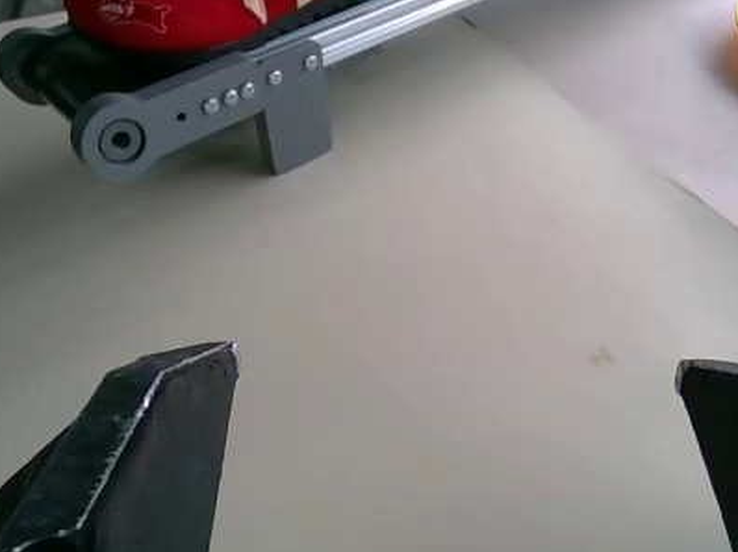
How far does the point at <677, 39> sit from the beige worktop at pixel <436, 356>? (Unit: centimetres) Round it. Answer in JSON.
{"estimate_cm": 36}
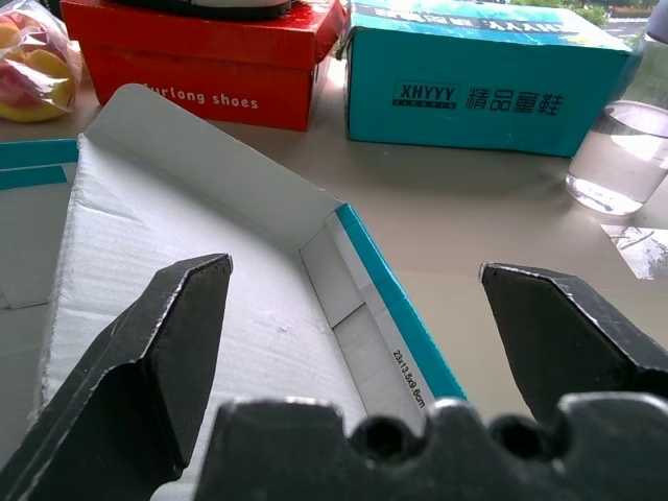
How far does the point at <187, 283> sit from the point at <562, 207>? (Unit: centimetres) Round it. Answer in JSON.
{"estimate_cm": 34}
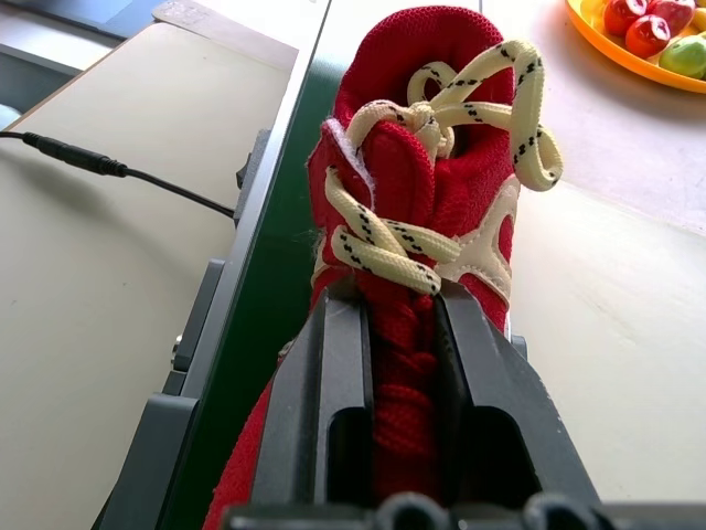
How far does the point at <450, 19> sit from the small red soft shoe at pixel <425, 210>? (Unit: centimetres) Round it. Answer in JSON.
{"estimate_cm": 5}
